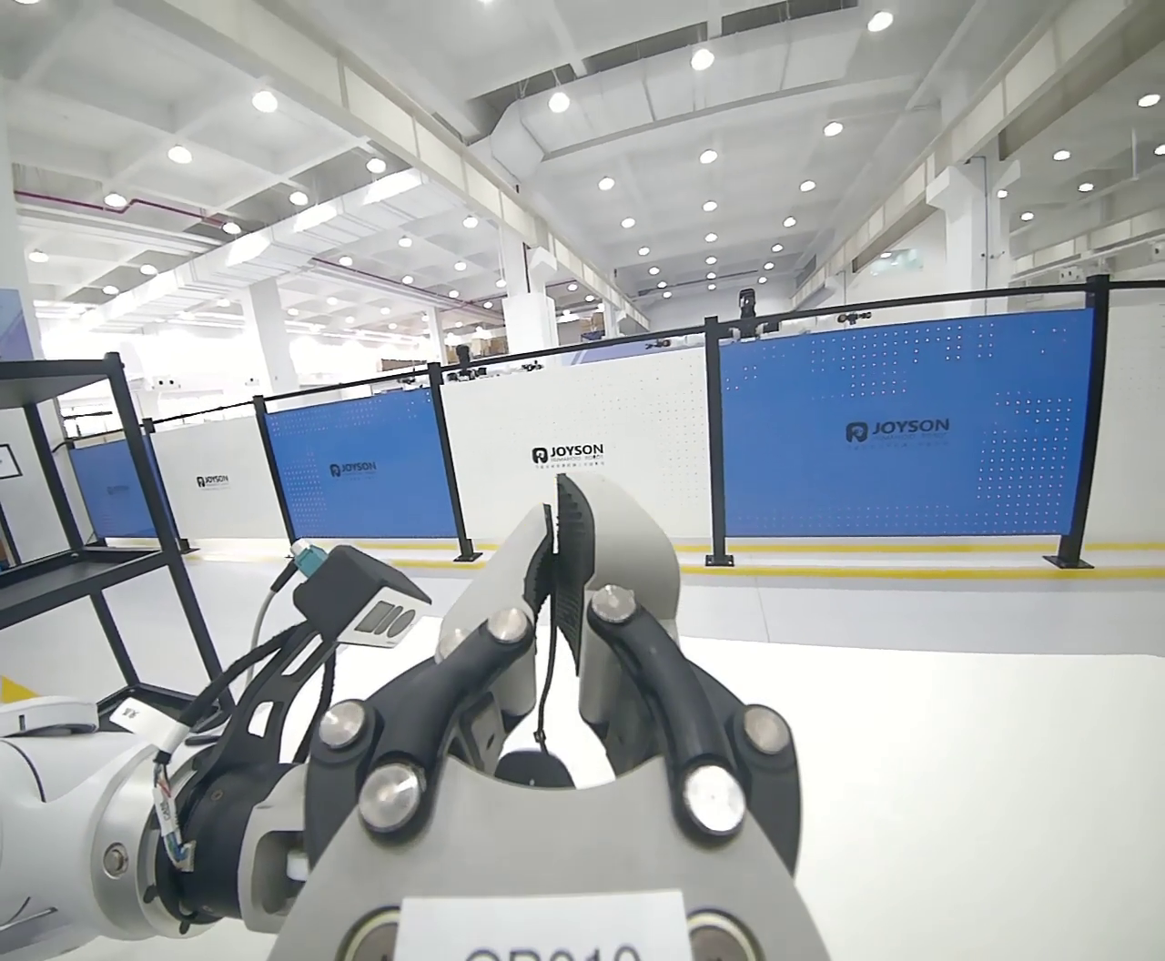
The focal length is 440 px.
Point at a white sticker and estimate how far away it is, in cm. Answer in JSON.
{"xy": [147, 722], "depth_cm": 16.7}
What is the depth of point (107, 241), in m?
3.932
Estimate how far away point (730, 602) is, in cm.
189.9
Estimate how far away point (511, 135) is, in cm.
374.2
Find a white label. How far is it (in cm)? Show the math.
Pixel: (644, 925)
Edges: (400, 925), (686, 925)
Size in pixels = 686 − 400 = 286 px
True size ≈ 3.1 cm
Depth = focal length × true size / size in pixels = 440 × 3.1 / 286 = 4.8 cm
